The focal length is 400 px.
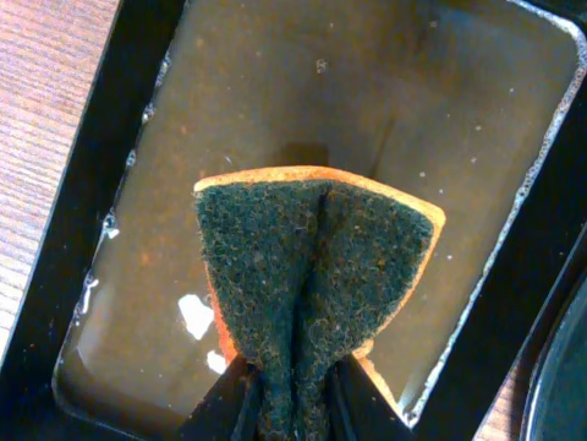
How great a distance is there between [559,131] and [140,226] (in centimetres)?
19.4

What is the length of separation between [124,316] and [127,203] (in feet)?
0.18

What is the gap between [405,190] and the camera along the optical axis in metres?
0.18

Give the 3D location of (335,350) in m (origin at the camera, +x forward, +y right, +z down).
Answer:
(0.078, 0.008, 0.026)

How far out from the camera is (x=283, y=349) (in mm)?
79

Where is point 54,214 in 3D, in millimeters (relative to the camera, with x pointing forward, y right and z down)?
(144, -87, -2)

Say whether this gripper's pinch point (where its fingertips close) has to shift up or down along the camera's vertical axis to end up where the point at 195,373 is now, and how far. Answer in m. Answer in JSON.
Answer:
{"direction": "down", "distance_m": 0.041}

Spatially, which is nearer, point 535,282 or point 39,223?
point 535,282

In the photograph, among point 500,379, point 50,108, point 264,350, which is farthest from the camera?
point 50,108

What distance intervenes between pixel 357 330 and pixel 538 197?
138mm

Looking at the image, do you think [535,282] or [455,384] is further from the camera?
[455,384]

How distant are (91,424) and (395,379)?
15.2 cm

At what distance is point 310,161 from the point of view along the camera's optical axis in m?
0.18

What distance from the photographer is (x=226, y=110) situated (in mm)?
176

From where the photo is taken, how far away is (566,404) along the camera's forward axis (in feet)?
0.64

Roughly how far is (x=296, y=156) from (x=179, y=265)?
74mm

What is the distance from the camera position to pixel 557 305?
0.19 meters

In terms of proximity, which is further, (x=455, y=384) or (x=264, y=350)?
(x=455, y=384)

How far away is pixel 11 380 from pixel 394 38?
0.21m

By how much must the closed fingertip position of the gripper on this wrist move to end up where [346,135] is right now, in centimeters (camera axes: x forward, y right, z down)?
(8.3, 2.4, -7.2)

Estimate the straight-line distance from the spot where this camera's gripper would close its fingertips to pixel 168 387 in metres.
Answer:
0.13

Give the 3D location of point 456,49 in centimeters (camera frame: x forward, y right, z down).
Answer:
(17.3, 7.2, -7.5)

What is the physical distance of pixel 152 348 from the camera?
192 millimetres

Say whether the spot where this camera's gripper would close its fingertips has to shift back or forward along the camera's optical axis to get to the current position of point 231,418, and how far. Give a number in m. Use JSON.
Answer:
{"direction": "back", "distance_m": 0.036}

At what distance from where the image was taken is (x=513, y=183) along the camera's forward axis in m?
0.18

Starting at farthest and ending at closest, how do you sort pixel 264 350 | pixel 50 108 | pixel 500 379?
1. pixel 50 108
2. pixel 500 379
3. pixel 264 350

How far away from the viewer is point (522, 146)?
0.585 ft
